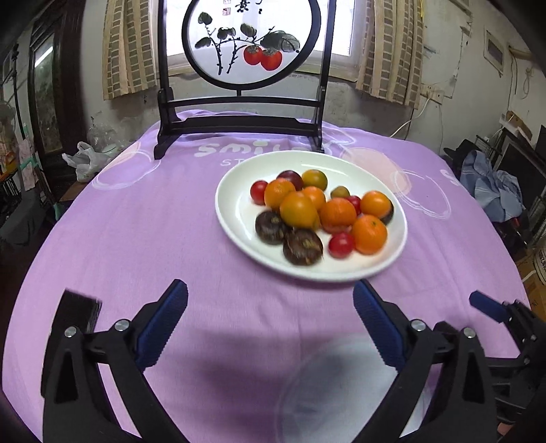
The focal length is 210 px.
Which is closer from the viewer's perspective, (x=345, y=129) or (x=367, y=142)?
(x=367, y=142)

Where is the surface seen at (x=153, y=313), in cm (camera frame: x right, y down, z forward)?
(-5.1, 3.9, 7.6)

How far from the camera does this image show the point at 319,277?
0.175 meters

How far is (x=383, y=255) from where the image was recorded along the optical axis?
21.3 centimetres

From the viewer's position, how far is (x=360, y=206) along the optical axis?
0.803 ft

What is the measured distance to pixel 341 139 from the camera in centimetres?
47.2

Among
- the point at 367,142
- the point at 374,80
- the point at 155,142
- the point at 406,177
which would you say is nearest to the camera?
the point at 406,177

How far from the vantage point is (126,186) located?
0.304 meters

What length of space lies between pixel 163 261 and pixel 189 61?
434 millimetres

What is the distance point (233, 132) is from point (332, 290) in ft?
1.260

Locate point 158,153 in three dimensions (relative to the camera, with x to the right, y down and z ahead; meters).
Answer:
(-0.241, -0.154, 0.392)

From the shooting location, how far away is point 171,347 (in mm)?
152

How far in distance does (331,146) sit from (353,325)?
393mm

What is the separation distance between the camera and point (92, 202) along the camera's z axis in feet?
0.875

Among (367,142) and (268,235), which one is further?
(367,142)

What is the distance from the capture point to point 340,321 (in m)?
0.180

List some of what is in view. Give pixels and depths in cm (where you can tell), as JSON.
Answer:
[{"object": "dark purple fruit", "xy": [290, 177]}, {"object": "yellow-orange pear-shaped fruit", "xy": [298, 210], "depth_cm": 21.3}, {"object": "dark wooden stand", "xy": [238, 119], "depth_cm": 41.5}, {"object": "table", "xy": [136, 222], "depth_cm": 25.2}, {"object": "white plate", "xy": [238, 218], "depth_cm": 26.1}]

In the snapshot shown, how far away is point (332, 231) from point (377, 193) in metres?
0.077
